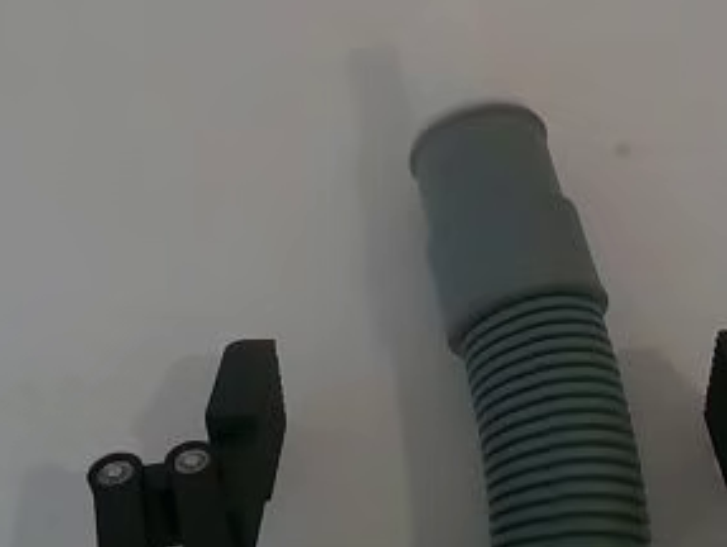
Operator: Assess if point (675,226) is at a larger distance from the camera than point (588,512). Reply YES or NO.
Robot: YES.
Operator: I need the actual distance from point (224,72) to point (16,383), not the on-screen one. Use mm. Number only.
Robot: 77
Operator: Distance from camera: which is greater, point (675,29) or point (97,279)?
Robot: point (675,29)
Operator: How far is point (16,383) from me, looking through this camera, in mm? Number only.
Robot: 180
Operator: What depth would a depth sensor at the camera report for point (224,72), in mm? Number only.
Robot: 214
Operator: Please tell me the depth of point (239,249) as seen from the camera. Use mm. Number only.
Robot: 192
